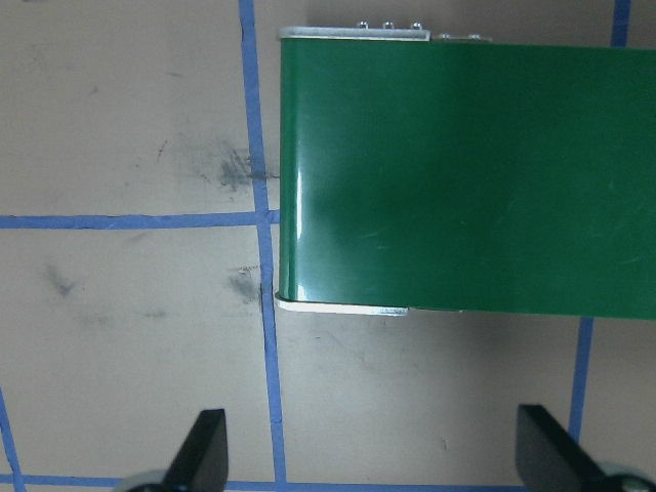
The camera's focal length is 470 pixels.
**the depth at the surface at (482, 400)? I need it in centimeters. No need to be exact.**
38 cm

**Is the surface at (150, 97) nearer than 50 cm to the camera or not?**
yes

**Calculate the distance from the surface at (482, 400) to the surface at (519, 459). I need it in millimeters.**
250 mm

